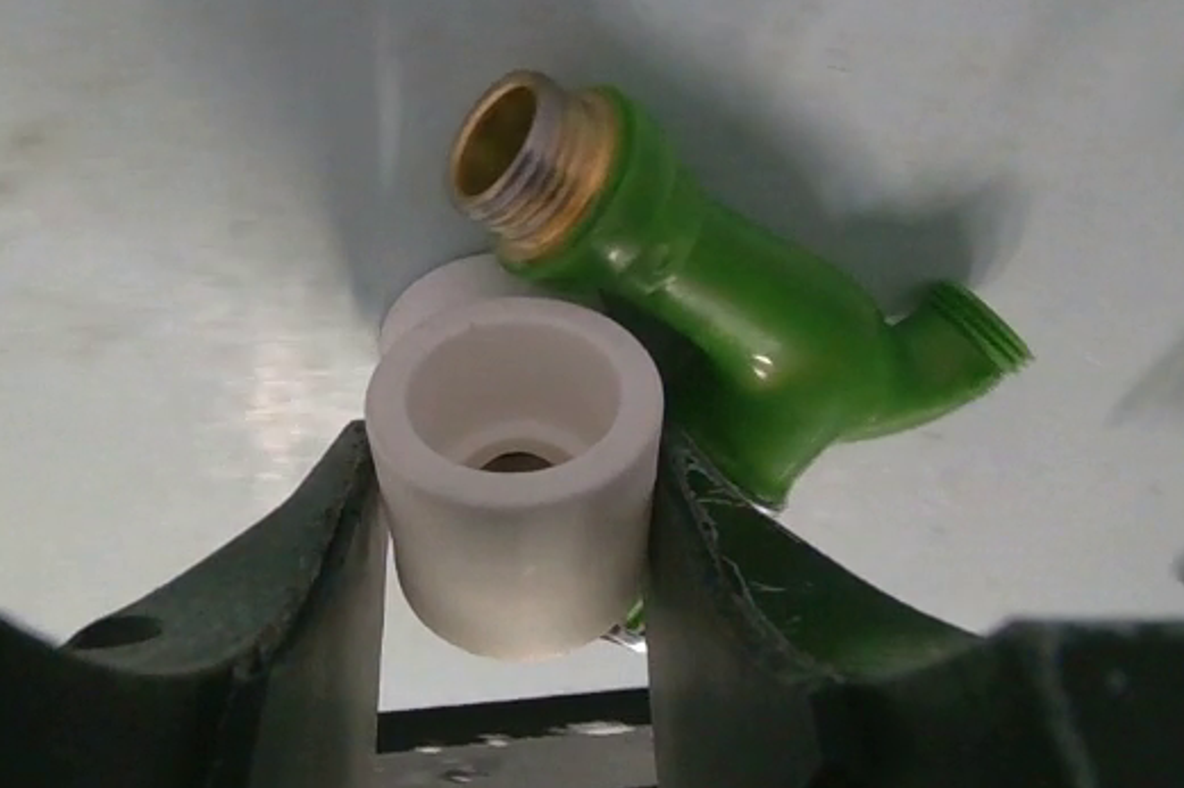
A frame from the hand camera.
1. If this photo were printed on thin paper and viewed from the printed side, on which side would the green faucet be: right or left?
Right
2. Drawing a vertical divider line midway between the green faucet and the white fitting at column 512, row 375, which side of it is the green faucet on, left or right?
Right
